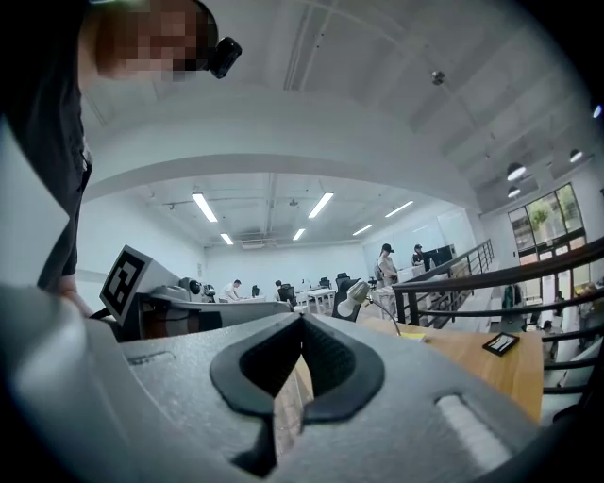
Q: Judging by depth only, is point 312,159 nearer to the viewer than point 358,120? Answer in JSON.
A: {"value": true}
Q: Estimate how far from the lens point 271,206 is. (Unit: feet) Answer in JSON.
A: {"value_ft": 13.6}
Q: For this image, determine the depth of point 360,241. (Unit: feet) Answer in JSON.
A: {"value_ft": 21.3}
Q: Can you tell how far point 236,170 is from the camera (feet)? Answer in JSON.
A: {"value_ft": 3.5}
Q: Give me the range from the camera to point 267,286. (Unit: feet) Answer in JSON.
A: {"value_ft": 18.6}
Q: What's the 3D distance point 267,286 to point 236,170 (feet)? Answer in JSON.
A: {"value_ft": 17.3}
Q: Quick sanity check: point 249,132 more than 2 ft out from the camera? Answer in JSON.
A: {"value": true}
